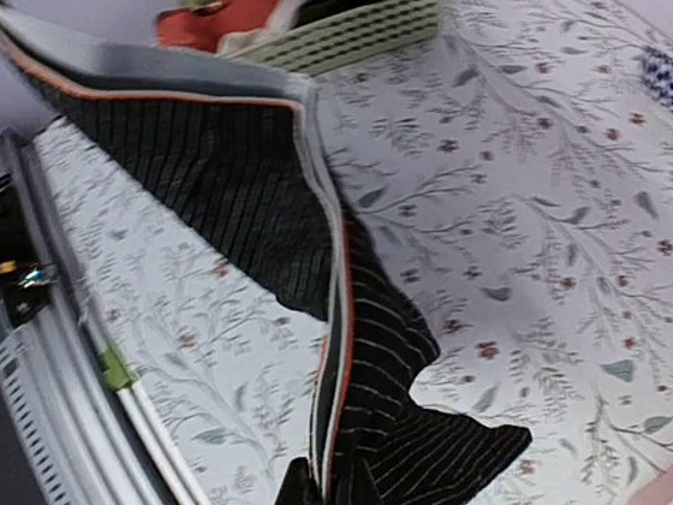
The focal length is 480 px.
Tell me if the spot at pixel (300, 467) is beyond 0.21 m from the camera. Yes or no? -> no
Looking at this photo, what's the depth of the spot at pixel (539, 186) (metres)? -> The depth of the spot at pixel (539, 186) is 0.42 m.
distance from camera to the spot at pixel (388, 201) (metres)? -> The estimated depth of the spot at pixel (388, 201) from the camera is 0.45 m.
